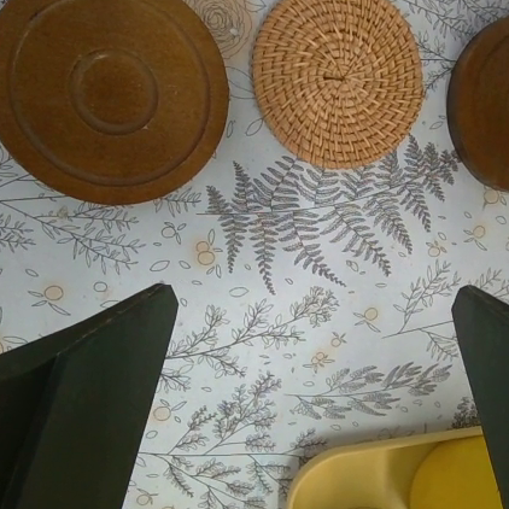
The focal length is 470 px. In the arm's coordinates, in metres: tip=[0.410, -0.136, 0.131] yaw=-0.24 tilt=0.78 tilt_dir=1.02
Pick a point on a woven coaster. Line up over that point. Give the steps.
Woven coaster: pixel (337, 64)
Where the gripper would land: (254, 240)
Error right in the picture: about 0.045 m
Error up in the picture: about 0.095 m
Picture right, in the arm's axes = (cos(yaw), sin(yaw)) = (cos(-0.24), sin(-0.24)) = (0.971, -0.238)
Picture up, in the arm's axes = (-sin(yaw), cos(yaw)) = (0.238, 0.971)
Move = error right * picture right + error up * picture up = 0.045 * (0.971, -0.238) + 0.095 * (0.238, 0.971) = (0.066, 0.082) m
Goal = tip + move = (0.410, -0.136) + (0.066, 0.082) = (0.476, -0.054) m
Length of the move = sqrt(0.066^2 + 0.082^2) = 0.105 m
Lined up before the move (within 0.02 m)? 0.105 >= 0.02, so no
